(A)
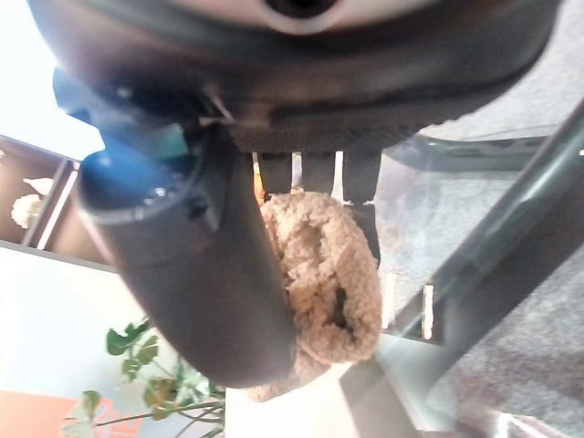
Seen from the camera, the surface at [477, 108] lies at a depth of 5.3 centimetres.
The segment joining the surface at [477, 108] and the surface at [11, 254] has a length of 158.4 centimetres.
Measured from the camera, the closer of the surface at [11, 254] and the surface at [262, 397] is the surface at [262, 397].
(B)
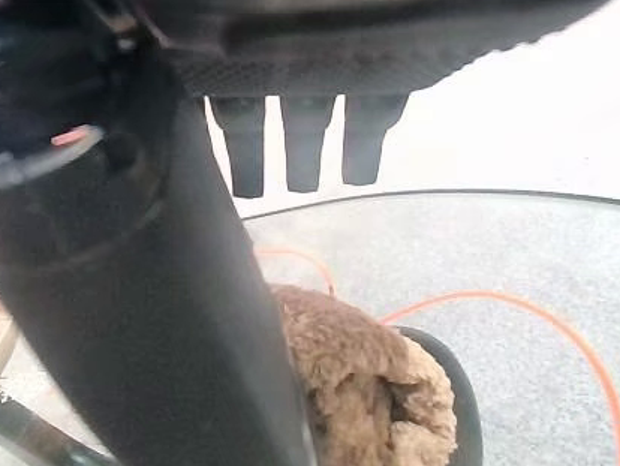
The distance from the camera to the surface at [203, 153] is 6.6 centimetres.
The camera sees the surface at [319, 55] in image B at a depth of 6.1 centimetres.
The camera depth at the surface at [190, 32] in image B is 5.3 centimetres.
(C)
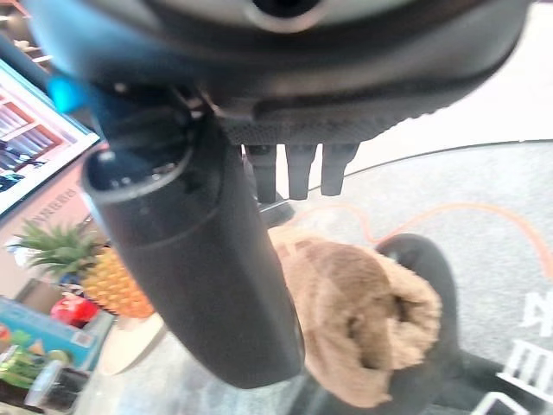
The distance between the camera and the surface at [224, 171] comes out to 6.1 centimetres.
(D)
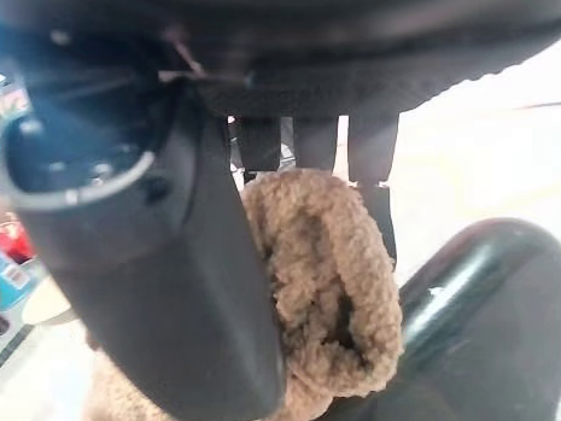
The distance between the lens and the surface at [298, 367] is 7.7 centimetres.
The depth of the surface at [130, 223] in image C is 5.5 centimetres.
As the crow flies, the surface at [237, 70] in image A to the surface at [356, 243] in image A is 5.6 centimetres.
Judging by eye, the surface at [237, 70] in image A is 4.7 centimetres from the camera.
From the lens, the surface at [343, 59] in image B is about 6.3 centimetres away.
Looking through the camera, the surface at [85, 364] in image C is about 48.0 centimetres away.
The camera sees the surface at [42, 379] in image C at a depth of 41.8 centimetres.
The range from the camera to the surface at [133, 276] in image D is 6.1 centimetres.
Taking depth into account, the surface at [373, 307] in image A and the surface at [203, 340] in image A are 5.1 centimetres apart.
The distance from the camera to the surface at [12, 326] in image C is 44.2 centimetres.
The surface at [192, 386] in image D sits 7.3 centimetres from the camera.
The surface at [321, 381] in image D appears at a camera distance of 7.6 centimetres.
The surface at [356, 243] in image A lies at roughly 8.4 centimetres from the camera.
